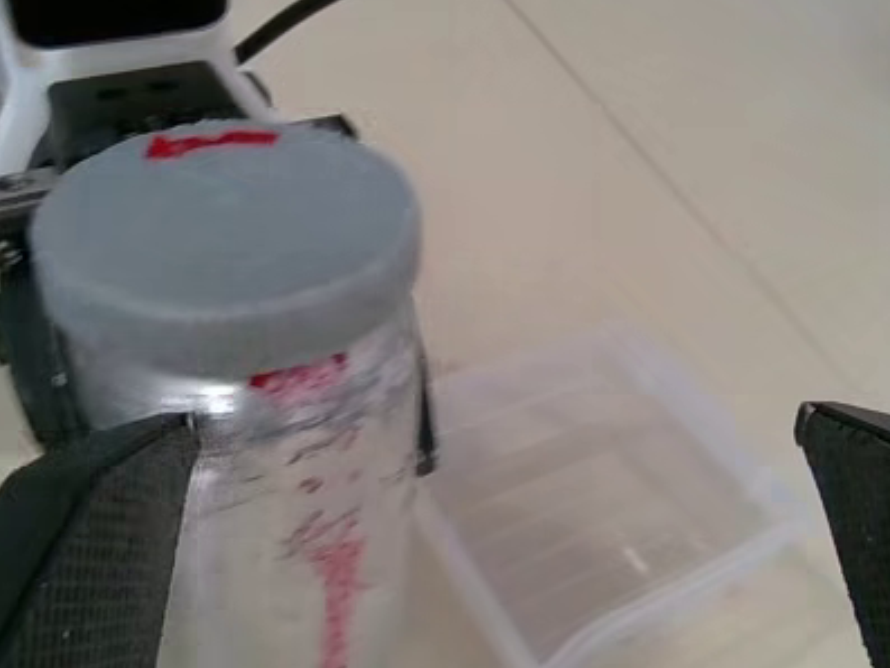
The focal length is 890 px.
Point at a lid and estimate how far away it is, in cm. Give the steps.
Position in the image: (207, 247)
Edges: (32, 249), (418, 249)
Apparent span = 418 - 32 = 386 px
Actual span ≈ 4.7 cm
Distance from the camera = focal length · actual span / apparent span = 890 · 4.7 / 386 = 10.8 cm
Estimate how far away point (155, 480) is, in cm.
9.0
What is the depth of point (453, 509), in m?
0.296
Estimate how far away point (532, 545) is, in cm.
29.2
